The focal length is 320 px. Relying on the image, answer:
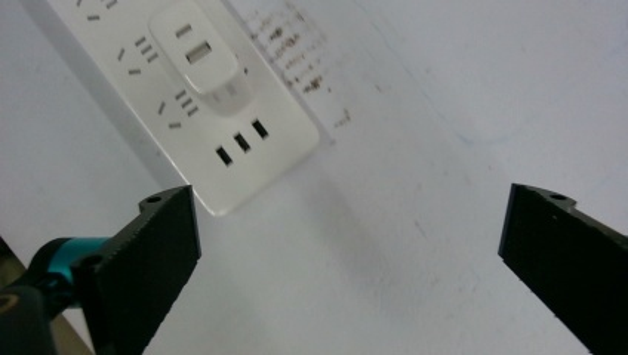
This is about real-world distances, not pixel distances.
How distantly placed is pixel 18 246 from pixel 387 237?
259 millimetres

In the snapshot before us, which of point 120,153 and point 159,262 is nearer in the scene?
point 159,262

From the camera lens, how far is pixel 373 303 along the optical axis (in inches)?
9.13

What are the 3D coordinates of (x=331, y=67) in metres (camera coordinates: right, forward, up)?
(0.013, 0.232, 0.079)

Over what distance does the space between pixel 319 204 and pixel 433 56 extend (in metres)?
0.137

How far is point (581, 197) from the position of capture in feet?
0.782

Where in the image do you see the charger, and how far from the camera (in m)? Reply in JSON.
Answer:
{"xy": [197, 55], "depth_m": 0.189}

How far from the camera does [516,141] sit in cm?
23.7

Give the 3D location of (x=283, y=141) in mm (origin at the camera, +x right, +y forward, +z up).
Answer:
(-19, 202, 22)

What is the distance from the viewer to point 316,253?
0.231 m

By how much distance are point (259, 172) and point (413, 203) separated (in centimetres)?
11.3

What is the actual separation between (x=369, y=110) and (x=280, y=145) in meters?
0.075

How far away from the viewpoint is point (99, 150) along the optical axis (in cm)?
22.5

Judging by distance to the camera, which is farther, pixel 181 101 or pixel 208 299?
pixel 208 299

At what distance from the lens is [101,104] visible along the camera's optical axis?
0.226 meters

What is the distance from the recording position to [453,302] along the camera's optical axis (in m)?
0.234

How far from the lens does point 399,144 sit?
23.4 cm

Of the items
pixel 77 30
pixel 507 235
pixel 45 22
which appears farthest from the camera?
pixel 45 22
